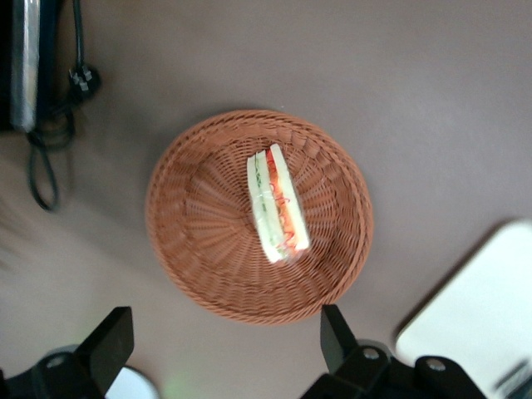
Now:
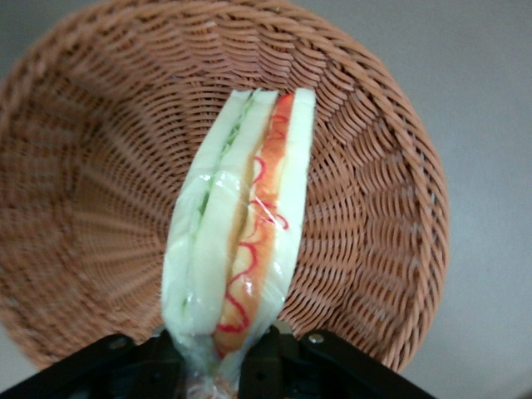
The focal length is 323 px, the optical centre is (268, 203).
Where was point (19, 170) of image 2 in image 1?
[165, 209]
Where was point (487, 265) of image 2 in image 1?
[409, 200]
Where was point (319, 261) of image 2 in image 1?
[316, 219]
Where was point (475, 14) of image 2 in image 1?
[363, 77]
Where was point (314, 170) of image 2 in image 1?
[302, 174]
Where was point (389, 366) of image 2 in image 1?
[357, 260]
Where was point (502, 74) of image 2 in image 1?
[386, 102]
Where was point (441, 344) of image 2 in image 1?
[397, 249]
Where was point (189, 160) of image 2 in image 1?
[239, 184]
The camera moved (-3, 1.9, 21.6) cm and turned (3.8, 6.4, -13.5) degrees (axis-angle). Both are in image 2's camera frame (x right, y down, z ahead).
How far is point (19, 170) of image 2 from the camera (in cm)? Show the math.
Same point in image 1: (165, 209)
Lens distortion: small
Corrected for the turn = (165, 209) rotated by (-3.8, -6.4, 13.5) degrees = (123, 201)
Disparity in x = 123 - 19 = 104 px
Pixels from centre = 123 - 268 = -145 px
Depth = (focal length * move right - pixels from centre * move ahead) / disparity = (323 * (-3) - (-145) * 21.6) / 104 = (-969 - (-3132)) / 104 = 2163 / 104 = 20.8 cm
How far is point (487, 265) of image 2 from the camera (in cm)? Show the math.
Same point in image 1: (409, 200)
Lens distortion: small
Corrected for the turn = (409, 200) rotated by (-3.8, -6.4, 13.5) degrees = (363, 249)
Disparity in x = 363 - 487 = -124 px
Pixels from centre = 363 - 268 = 95 px
Depth = (focal length * move right - pixels from centre * move ahead) / disparity = (323 * (-3) - 95 * 21.6) / (-124) = (-969 - 2052) / (-124) = -3021 / (-124) = 24.4 cm
